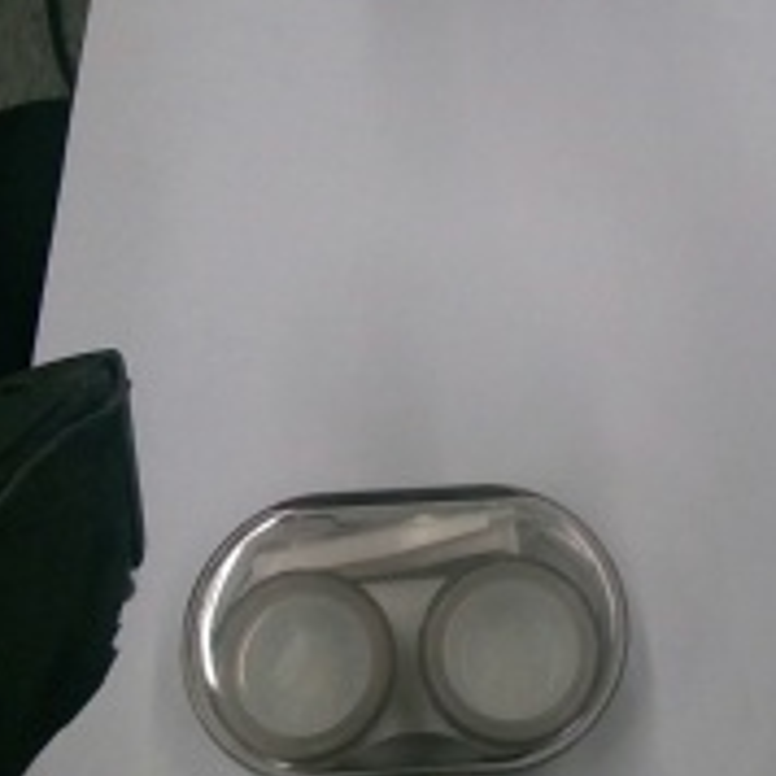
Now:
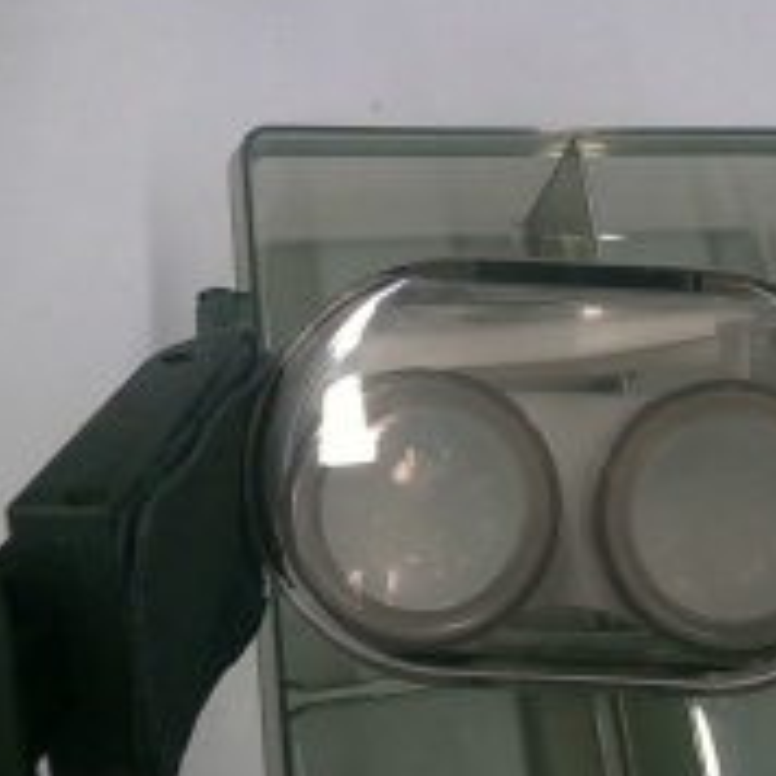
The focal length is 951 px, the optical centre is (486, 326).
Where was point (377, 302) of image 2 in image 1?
moved
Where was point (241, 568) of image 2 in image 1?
on the gripper
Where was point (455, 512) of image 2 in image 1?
moved
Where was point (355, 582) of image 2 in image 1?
moved
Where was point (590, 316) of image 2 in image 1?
moved
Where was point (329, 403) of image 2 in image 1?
moved
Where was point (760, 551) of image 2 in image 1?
moved
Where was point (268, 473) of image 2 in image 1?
on the gripper
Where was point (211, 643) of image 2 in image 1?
on the gripper
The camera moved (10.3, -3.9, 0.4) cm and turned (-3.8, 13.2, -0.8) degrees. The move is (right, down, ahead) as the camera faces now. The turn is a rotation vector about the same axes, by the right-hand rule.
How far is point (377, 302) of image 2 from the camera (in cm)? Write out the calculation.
Same point in image 1: it moved, so can't triangulate
Depth ≈ 8.0 cm
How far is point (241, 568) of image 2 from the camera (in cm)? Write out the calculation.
Same point in image 1: it moves with the camera, so can't triangulate
Depth ≈ 8.4 cm
